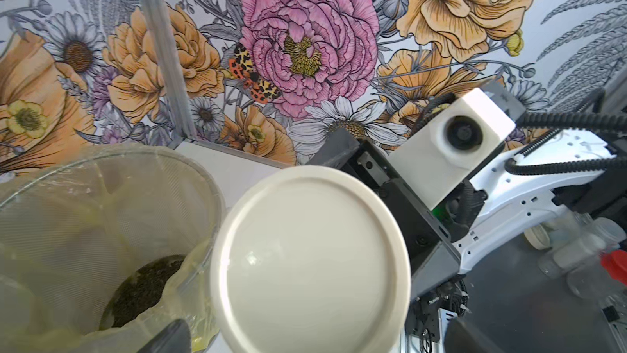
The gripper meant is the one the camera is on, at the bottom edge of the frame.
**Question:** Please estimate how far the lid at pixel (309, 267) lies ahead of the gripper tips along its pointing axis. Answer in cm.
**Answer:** 1.5 cm.

